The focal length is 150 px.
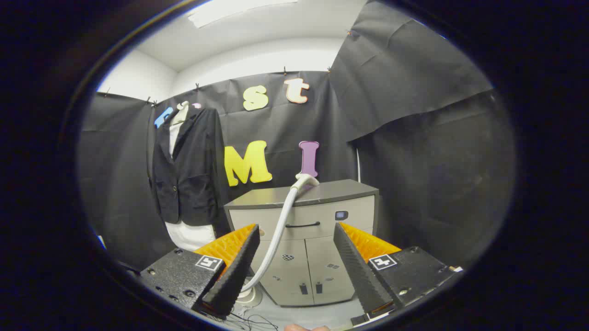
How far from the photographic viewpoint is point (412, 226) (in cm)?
45.2

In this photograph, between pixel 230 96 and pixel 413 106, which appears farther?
pixel 230 96

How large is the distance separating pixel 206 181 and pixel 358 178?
0.898 metres

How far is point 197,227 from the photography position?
47.1 cm

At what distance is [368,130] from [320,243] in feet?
2.081

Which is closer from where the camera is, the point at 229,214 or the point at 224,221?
the point at 229,214

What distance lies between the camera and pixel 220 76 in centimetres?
101.5

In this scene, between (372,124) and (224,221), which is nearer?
(224,221)

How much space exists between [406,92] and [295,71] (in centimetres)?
98.5

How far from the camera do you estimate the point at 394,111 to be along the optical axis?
1.515 feet

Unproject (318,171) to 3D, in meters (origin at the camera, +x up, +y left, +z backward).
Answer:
(-0.033, -0.137, -1.042)

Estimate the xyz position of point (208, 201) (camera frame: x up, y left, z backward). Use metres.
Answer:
(-0.160, 0.371, -0.514)

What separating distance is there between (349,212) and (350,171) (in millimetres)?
566

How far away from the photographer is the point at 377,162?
72.2cm

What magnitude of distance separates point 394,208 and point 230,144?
111.3 centimetres

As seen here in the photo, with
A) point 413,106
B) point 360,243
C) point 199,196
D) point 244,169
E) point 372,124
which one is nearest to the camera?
point 360,243

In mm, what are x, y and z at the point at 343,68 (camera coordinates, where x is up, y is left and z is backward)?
(761, -298, -745)

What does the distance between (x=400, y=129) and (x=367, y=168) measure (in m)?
0.395

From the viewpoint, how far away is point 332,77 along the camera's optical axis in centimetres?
93.9

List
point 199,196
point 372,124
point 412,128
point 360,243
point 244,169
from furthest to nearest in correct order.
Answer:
point 244,169
point 372,124
point 199,196
point 412,128
point 360,243

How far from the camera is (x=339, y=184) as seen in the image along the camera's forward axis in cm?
62.3

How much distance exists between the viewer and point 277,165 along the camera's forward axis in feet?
3.283

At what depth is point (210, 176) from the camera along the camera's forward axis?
0.546 meters
